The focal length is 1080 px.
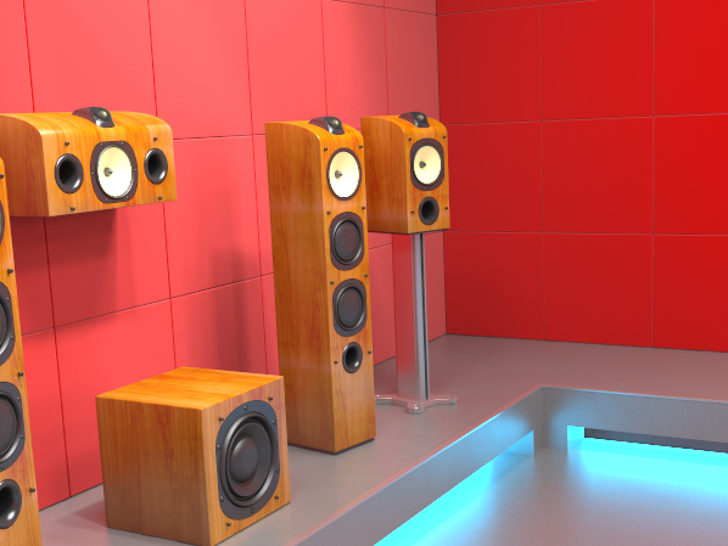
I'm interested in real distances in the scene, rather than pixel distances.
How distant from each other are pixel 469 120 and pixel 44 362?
262 centimetres

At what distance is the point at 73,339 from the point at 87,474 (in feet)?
1.33

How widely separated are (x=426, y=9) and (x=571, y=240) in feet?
4.04

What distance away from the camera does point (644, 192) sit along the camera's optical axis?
4647 millimetres

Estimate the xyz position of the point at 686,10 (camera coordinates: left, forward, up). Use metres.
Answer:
(-1.32, 4.46, 1.07)

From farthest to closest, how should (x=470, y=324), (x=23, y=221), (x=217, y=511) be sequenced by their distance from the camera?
(x=470, y=324) > (x=23, y=221) > (x=217, y=511)

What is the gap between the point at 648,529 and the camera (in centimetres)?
331

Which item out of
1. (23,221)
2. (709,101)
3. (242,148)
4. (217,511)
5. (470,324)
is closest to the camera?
(217,511)

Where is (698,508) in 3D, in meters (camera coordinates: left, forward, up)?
(-1.08, 3.47, -0.76)

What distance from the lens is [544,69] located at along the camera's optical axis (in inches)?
189

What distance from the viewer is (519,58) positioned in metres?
4.85

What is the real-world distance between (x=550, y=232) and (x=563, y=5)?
39.0 inches

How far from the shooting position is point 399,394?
398 centimetres

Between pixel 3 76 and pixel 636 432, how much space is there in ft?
8.25

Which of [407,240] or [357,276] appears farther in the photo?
[407,240]

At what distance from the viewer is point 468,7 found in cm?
493

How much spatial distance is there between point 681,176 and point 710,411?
116 cm

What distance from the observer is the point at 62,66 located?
9.91 ft

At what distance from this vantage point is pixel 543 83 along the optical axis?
15.8 ft

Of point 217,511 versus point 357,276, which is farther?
point 357,276

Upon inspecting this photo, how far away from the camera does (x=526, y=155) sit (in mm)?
4890

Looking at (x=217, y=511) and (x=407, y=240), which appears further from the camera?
(x=407, y=240)

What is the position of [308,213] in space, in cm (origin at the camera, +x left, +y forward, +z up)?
(17, 330, 18)
